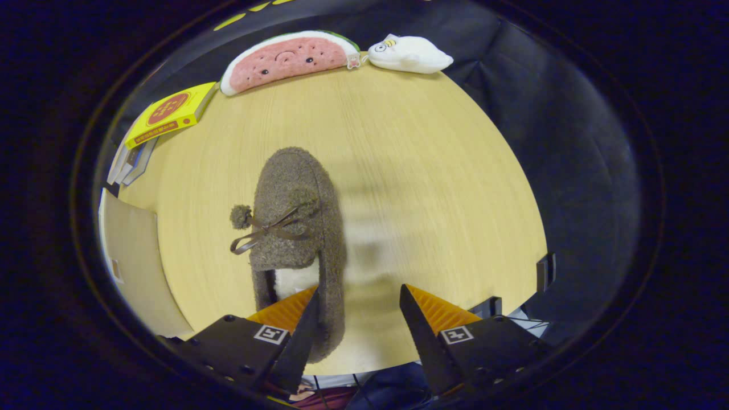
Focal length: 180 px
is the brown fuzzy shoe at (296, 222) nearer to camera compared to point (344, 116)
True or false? true
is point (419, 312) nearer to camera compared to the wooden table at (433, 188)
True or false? true
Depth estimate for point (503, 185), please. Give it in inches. 9.8 in
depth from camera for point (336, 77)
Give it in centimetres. 29.0 cm
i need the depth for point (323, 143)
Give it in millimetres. 235 mm
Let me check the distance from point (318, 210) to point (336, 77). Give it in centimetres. 36.0 cm
